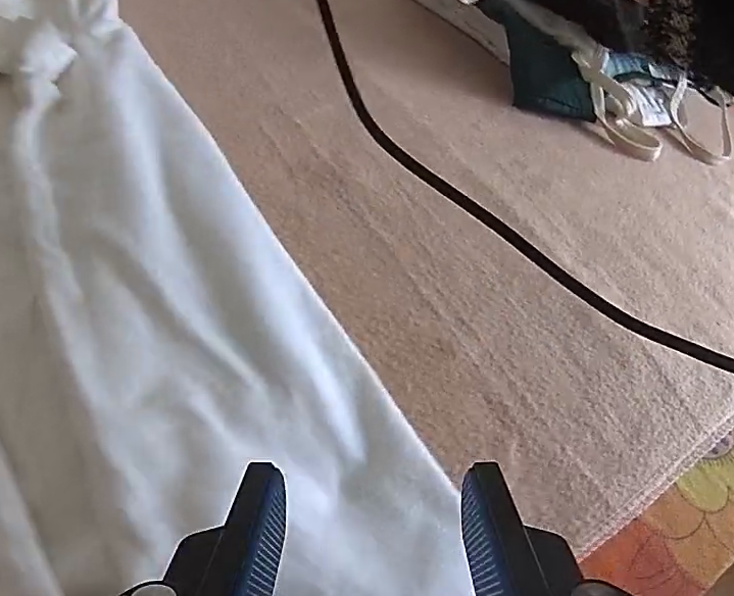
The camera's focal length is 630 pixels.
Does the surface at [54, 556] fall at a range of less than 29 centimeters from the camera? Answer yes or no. yes
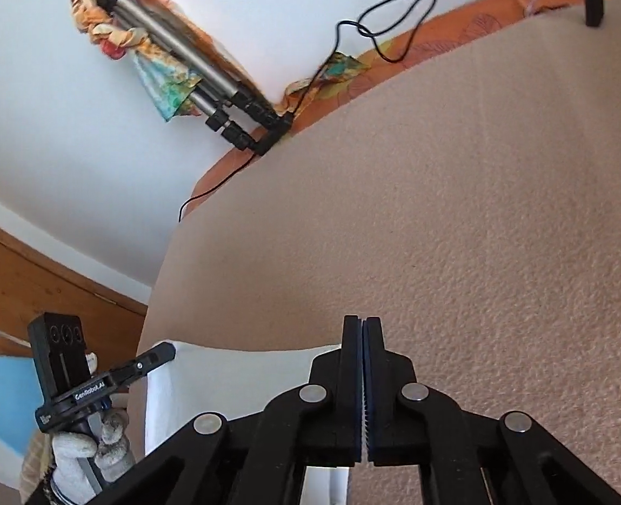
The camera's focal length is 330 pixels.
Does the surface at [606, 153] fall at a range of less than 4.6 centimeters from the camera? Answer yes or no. no
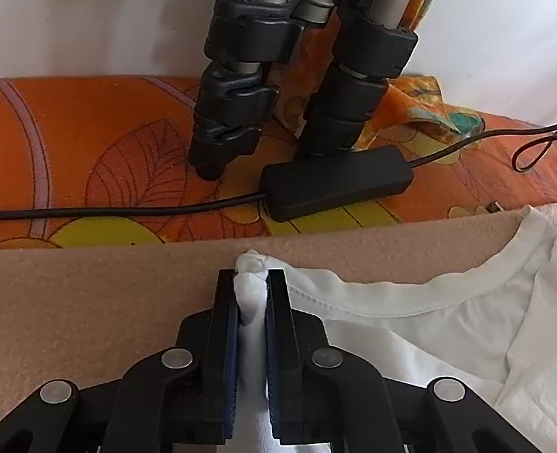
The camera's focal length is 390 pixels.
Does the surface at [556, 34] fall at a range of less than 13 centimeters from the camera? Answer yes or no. no
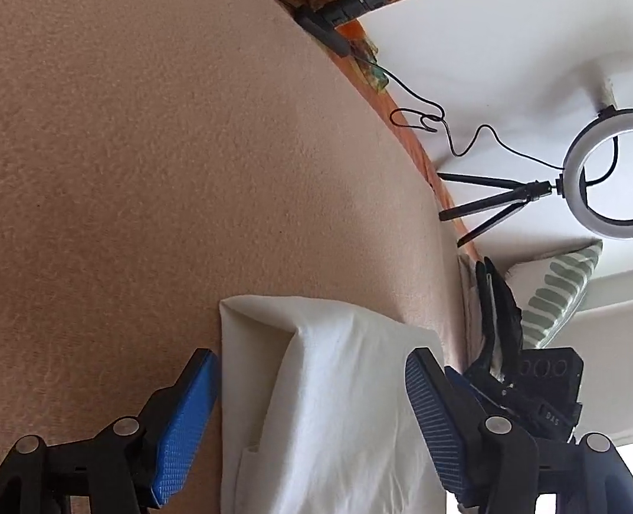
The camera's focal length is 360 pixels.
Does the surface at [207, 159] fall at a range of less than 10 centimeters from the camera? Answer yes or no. no
